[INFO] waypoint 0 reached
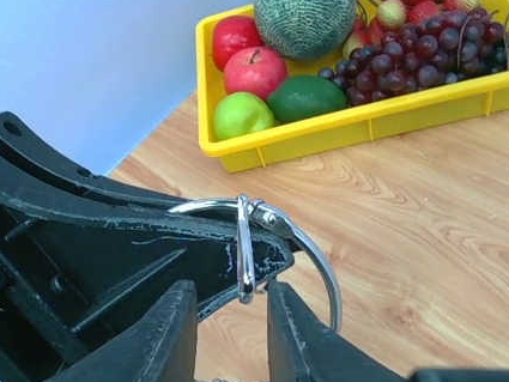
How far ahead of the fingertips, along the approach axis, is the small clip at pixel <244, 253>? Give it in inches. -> 0.8
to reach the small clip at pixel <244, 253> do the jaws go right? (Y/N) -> Y.
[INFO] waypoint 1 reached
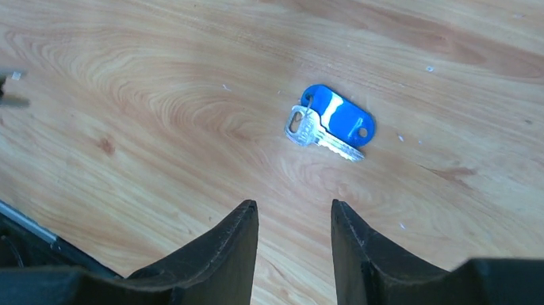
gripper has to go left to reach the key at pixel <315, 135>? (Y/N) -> N.
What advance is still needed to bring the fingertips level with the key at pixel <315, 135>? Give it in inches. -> 2.7
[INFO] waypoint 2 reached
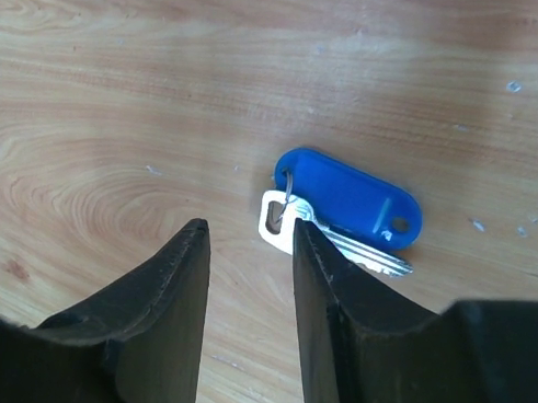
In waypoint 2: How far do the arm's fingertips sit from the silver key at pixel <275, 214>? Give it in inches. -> 0.8
